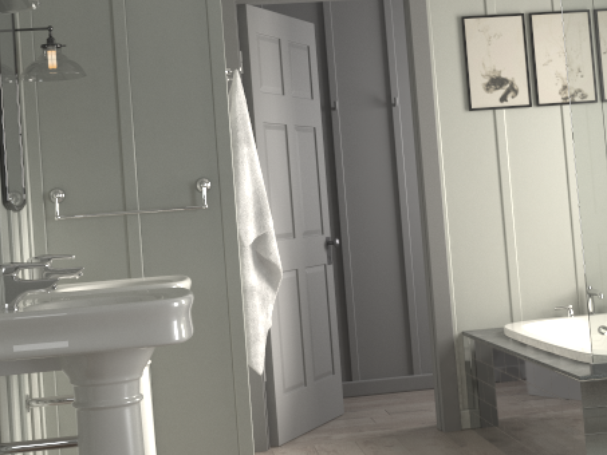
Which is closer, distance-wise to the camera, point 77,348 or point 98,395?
point 77,348

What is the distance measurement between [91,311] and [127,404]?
0.34 m

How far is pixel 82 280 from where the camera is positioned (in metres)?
4.49

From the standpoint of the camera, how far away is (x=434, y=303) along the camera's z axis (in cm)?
565

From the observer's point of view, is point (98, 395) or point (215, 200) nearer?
point (98, 395)

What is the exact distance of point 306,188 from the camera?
6114 mm

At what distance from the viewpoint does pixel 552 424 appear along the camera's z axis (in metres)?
4.36

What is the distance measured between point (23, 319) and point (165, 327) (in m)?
0.34

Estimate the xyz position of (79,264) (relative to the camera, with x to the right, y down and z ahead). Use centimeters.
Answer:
(-84, 13, 449)

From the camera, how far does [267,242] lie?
471cm

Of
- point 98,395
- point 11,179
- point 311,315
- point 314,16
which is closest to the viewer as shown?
point 98,395

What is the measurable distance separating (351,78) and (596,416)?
3374mm

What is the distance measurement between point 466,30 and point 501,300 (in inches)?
51.9

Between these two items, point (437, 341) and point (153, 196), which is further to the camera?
point (437, 341)

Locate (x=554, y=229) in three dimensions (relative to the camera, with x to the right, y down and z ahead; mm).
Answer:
(1218, 9, 5727)

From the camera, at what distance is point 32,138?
4457 millimetres

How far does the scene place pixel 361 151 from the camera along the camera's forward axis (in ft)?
22.8

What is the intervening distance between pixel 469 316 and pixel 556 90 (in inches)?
46.5

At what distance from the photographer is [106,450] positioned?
3.10 metres

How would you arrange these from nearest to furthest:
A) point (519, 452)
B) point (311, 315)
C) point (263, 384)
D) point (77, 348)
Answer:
point (77, 348)
point (519, 452)
point (263, 384)
point (311, 315)

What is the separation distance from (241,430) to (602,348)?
142 centimetres

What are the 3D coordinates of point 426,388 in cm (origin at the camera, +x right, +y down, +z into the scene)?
(72, 94, 697)

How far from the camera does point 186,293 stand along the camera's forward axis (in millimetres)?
3090
